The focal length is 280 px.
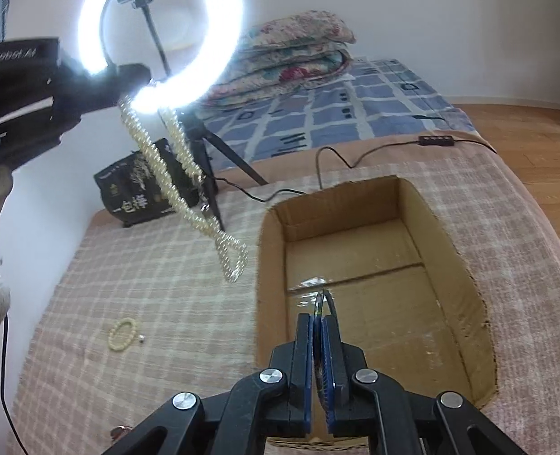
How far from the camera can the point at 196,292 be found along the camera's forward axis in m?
0.36

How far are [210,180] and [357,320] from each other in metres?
0.30

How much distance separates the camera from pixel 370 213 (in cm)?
32.9

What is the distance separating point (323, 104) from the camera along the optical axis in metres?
0.81

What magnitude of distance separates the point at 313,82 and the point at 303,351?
3.630 ft

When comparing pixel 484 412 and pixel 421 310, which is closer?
pixel 484 412

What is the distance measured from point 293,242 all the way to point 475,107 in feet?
5.21

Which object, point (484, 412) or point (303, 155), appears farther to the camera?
point (303, 155)

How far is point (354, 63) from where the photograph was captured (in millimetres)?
1257

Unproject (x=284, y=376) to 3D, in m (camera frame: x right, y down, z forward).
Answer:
(0.000, 0.044, 0.074)

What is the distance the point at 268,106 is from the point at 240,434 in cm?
104.0

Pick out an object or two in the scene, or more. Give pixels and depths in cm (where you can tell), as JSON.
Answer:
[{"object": "box", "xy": [434, 224], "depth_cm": 23.5}, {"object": "cream bead bracelet", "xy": [122, 332]}, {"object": "thin dark bangle", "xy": [326, 300]}, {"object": "necklace", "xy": [182, 186]}, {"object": "tripod", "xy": [200, 133], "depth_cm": 40.3}]

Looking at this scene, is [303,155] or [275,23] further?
[275,23]

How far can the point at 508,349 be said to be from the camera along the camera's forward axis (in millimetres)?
168

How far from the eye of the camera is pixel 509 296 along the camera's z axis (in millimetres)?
201

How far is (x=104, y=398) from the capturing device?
26.8cm

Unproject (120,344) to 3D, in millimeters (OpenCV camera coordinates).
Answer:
(-238, 162, 329)

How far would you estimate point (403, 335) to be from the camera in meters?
0.22
